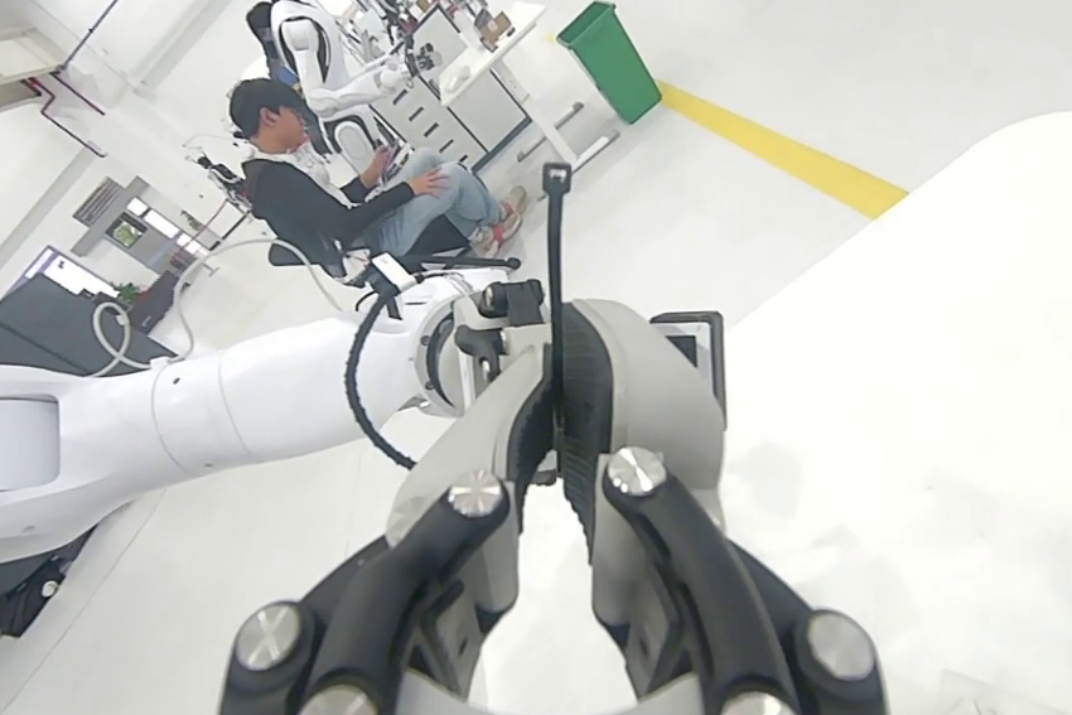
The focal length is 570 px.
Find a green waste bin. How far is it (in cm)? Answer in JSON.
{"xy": [598, 40], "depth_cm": 233.9}
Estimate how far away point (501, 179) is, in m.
3.20
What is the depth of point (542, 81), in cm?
360.4
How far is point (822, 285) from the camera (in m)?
0.45
